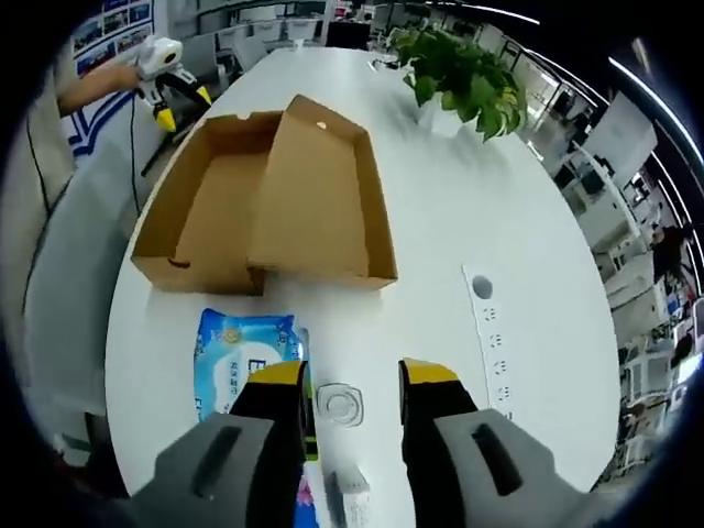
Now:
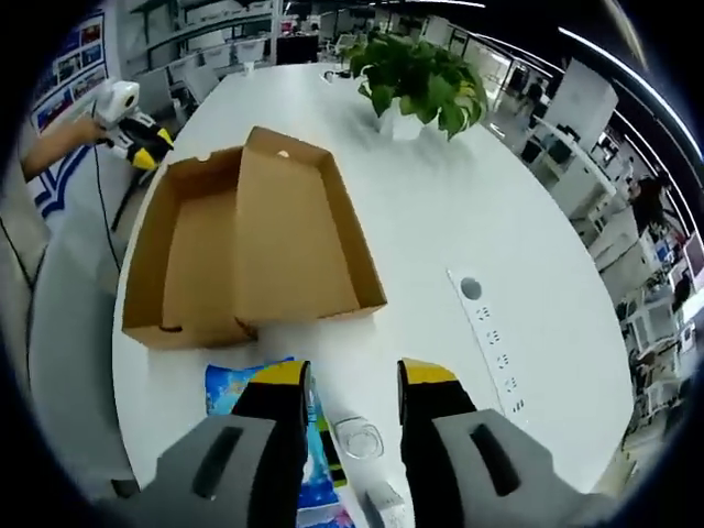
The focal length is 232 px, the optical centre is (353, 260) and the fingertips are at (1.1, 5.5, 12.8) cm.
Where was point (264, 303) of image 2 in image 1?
[278, 253]
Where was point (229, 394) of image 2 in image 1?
[220, 341]
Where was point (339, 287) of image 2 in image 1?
[354, 253]
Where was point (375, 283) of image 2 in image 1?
[389, 257]
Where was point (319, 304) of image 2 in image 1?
[331, 263]
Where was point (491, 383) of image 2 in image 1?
[485, 387]
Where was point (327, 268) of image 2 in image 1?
[345, 235]
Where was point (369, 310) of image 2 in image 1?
[378, 282]
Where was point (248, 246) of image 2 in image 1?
[272, 203]
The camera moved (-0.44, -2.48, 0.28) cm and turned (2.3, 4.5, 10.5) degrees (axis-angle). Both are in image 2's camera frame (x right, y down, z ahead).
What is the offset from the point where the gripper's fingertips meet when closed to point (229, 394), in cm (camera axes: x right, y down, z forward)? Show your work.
Match in image 1: (220, 341)
Lens distortion: too large to triangulate
Depth ~ 18.2 cm
Right of the camera ~ -12.6 cm
Down from the camera ~ 13.7 cm
From the fingertips = (right, down, depth) - fingertips = (-12.6, 13.7, 18.2) - (1.1, 5.5, 12.8) = (-13.7, 8.2, 5.4) cm
Between the fingers? no
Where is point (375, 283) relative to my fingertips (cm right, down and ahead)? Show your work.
Match in image 1: (389, 257)
Lens distortion: small
Corrected for the turn = (389, 257) rotated by (-2.3, -4.5, -10.5) degrees = (370, 261)
Disparity in y = 261 - 283 = -22 px
Pixels from centre = 261 - 260 = 1 px
Depth = (focal length * move down - pixels from centre * move ahead) / disparity = (232 * (-2.48) - 1 * 0.28) / (-22) = (-575.36 - 0.28) / (-22) = -575.64 / (-22) = 26.2 cm
Right of the camera = (x - centre x) * depth / focal length = (375 - 353) * 26.2 / 232 = 2.5 cm
Down from the camera = (y - centre y) * depth / focal length = (283 - 260) * 26.2 / 232 = 2.6 cm
From the fingertips = (right, down, depth) - fingertips = (2.5, 2.6, 26.2) - (1.1, 5.5, 12.8) = (1.4, -2.9, 13.4) cm
Between the fingers? no
